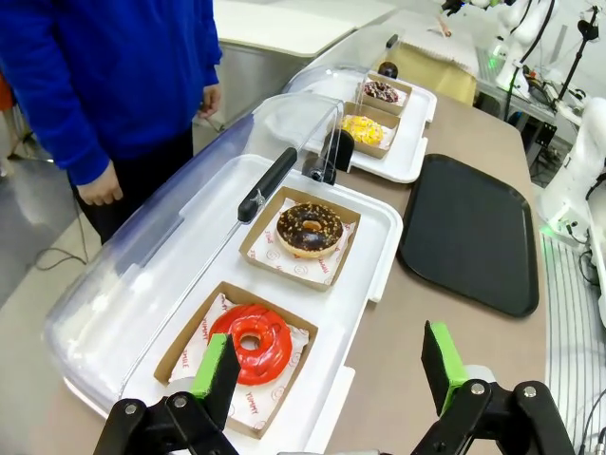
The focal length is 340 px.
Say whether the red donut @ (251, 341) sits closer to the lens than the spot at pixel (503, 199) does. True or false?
true

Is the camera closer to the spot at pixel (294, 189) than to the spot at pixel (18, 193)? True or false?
true

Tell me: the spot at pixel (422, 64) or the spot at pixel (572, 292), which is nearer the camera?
the spot at pixel (572, 292)

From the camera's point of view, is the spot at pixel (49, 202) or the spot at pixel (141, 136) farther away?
the spot at pixel (49, 202)

